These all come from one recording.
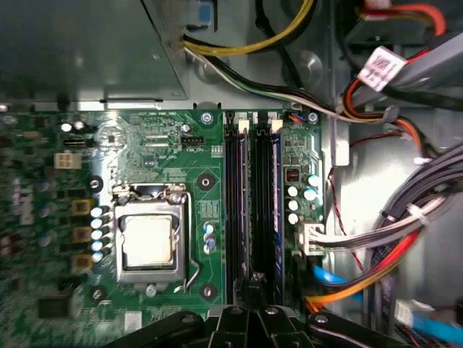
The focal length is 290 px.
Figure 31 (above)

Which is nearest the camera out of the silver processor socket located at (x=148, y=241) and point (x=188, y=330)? point (x=188, y=330)
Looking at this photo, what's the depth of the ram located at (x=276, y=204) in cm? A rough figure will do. 18
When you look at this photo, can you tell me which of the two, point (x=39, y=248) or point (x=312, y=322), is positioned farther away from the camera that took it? point (x=39, y=248)
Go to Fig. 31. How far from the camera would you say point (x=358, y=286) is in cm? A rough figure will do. 15
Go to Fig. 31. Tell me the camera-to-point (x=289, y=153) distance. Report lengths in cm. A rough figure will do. 20
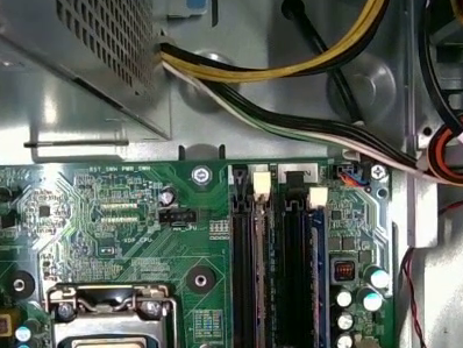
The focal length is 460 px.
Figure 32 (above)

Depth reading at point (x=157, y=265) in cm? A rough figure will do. 19
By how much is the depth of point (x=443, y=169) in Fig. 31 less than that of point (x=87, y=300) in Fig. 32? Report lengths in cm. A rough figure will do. 4
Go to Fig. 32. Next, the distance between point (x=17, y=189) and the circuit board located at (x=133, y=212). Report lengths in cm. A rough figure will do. 5
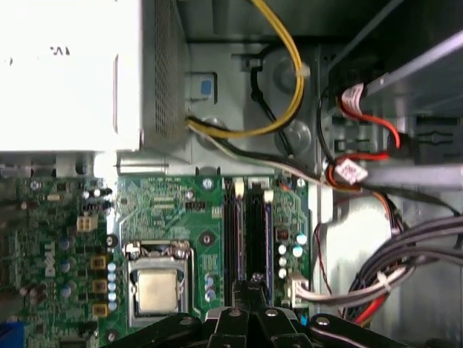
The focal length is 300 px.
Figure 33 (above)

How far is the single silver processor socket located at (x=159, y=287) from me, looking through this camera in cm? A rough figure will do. 22
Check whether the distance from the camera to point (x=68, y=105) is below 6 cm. no
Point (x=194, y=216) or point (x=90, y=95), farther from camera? point (x=194, y=216)
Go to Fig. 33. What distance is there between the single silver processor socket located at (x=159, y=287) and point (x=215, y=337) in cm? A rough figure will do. 15
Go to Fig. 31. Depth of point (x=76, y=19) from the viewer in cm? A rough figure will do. 10
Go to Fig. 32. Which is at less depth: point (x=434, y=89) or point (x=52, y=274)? point (x=434, y=89)
